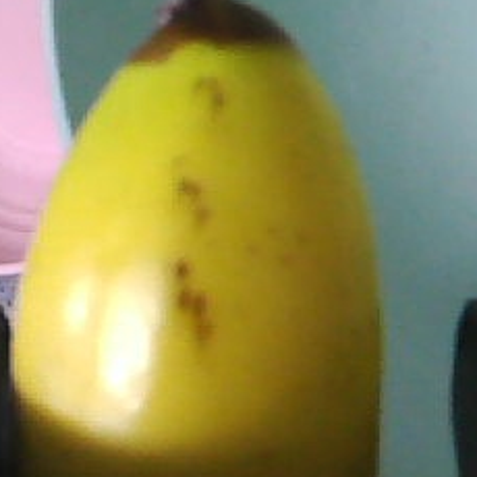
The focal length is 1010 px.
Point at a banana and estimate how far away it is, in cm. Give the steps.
Pixel: (198, 345)
Opposite edges: (19, 304), (378, 304)
Apparent size = 378 - 19 = 359 px
True size ≈ 3.5 cm
Depth = focal length × true size / apparent size = 1010 × 3.5 / 359 = 9.8 cm
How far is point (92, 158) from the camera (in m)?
0.101
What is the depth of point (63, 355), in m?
0.095
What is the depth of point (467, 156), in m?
0.227
